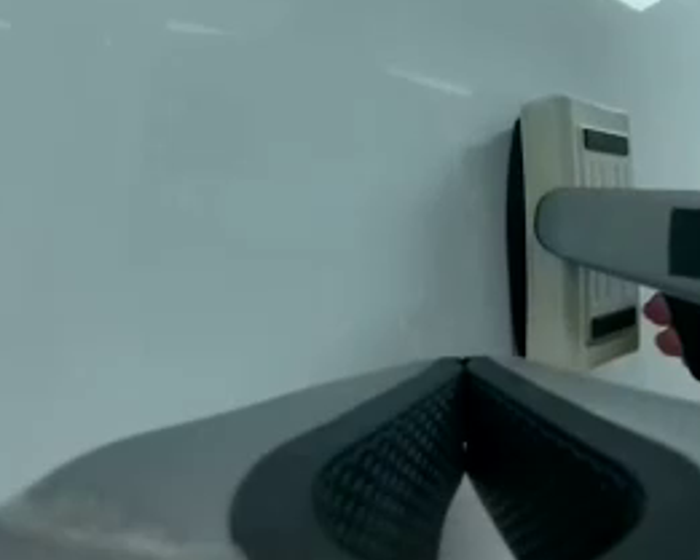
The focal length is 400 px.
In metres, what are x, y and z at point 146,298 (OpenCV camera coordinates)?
(-0.080, 0.010, 0.163)

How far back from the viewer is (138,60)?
143 mm

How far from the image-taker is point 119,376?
0.540ft

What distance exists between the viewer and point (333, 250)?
18.5cm

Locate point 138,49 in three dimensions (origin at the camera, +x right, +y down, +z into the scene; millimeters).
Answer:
(-90, -85, 141)

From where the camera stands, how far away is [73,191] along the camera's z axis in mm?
147

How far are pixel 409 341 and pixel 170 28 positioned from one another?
177 millimetres

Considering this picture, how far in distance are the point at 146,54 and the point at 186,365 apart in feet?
0.411

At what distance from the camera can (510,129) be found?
204 mm

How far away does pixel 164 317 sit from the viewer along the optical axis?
16.7 centimetres

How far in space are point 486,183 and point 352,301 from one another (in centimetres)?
9.4

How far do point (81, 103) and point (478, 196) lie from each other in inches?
7.38

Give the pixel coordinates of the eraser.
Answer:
(567, 148)

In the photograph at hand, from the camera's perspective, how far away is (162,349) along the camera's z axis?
0.168 metres

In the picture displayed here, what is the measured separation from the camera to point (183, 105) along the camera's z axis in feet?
0.500
